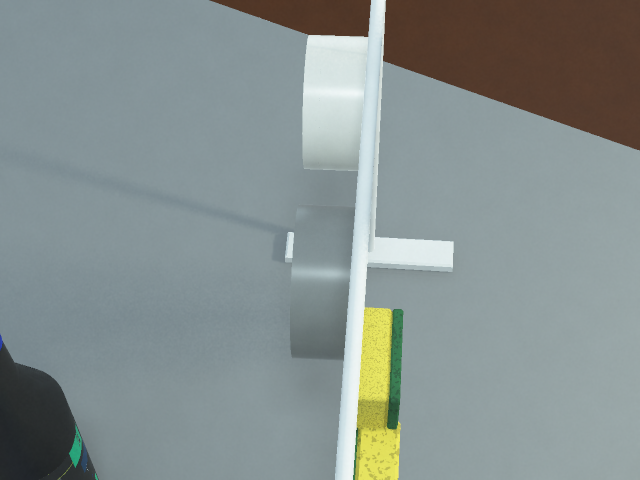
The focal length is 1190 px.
Q: How far into the scene is the point at x=180, y=263, counting from the camera?
A: Roughly 1.14 meters.
Q: Which is the more faraway one, the point at x=0, y=395 or the point at x=398, y=262?
A: The point at x=398, y=262.
Q: is the camera less than 3 meters away from the point at x=451, y=413
A: Yes.
Q: Checking: how far is the point at x=381, y=261 from my camera right now?
A: Roughly 1.13 meters.
Q: Q: distance between the point at x=451, y=413 and the point at x=0, y=395?
A: Roughly 0.42 meters.
